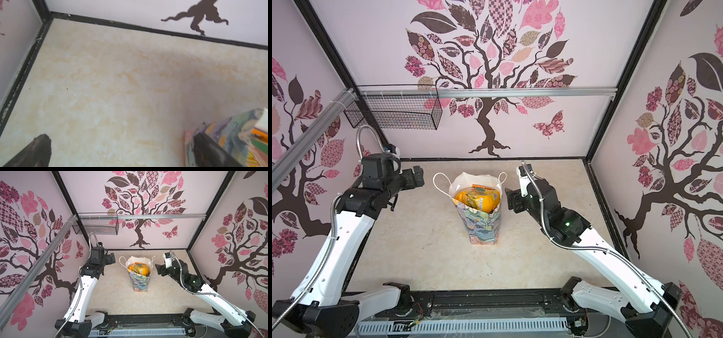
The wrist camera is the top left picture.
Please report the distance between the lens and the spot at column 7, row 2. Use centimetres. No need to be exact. 37 cm.
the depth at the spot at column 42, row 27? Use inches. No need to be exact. Estimated at 21 in.
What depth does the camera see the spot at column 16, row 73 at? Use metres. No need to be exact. Looks like 0.47 m.
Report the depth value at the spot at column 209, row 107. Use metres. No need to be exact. Close to 0.49 m.
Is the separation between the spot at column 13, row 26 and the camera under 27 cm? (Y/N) N
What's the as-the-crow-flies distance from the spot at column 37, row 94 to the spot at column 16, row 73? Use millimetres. ~133 mm
